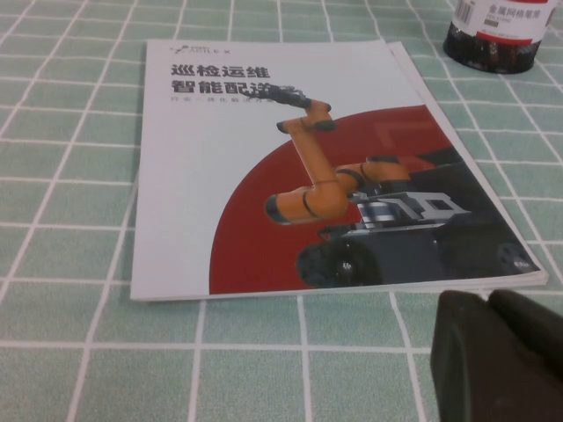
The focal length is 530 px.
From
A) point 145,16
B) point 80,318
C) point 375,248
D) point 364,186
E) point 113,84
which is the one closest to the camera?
point 80,318

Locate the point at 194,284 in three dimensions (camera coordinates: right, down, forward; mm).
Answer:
(-41, 34, 271)

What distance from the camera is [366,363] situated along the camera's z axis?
9.62 inches

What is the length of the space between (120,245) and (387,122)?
21.7 centimetres

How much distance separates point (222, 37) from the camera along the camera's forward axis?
496 mm

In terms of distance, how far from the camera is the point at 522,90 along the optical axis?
1.494 ft

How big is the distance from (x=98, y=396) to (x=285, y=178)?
173 mm

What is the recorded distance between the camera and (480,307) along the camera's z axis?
0.337 feet

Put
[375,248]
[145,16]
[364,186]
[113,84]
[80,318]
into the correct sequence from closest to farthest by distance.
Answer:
[80,318] → [375,248] → [364,186] → [113,84] → [145,16]

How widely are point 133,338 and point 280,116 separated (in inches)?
8.29

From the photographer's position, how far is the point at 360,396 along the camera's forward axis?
0.761 feet

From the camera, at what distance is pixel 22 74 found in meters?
0.425

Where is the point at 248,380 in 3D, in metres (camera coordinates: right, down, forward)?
(-0.012, 0.071, 0.234)

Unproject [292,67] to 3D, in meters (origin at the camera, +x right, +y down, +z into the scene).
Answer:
(0.014, -0.129, 0.456)

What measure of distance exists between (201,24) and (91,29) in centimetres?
10.2

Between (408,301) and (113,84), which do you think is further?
(113,84)

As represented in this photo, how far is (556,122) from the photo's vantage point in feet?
1.378

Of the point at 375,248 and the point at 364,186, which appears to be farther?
the point at 364,186

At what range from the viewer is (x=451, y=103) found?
16.97 inches

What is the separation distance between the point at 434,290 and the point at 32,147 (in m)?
0.268

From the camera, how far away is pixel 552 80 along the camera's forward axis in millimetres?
474

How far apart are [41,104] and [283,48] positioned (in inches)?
8.30
